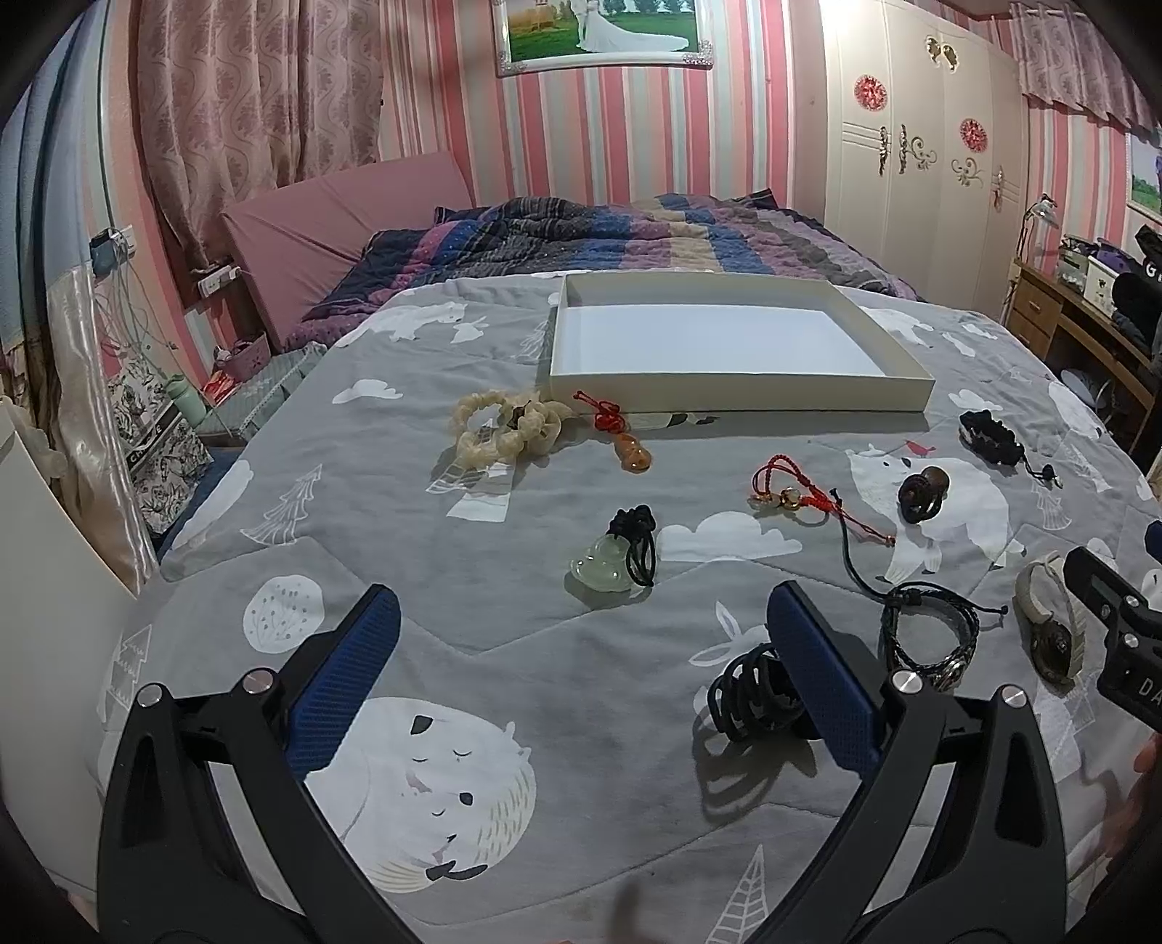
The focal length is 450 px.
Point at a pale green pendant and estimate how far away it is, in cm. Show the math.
Pixel: (599, 568)
Edge pixels: (570, 567), (626, 561)
Apparent size = √((626 − 570)² + (567 − 561)²) = 56 px
Physical size ≈ 2.8 cm
Depth = focal length × physical size ÷ apparent size = 450 × 2.8 ÷ 56 = 22.5 cm
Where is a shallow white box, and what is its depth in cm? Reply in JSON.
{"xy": [651, 342], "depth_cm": 41.2}
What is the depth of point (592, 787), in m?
0.144
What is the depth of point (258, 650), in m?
0.187
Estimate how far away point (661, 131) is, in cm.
225.8
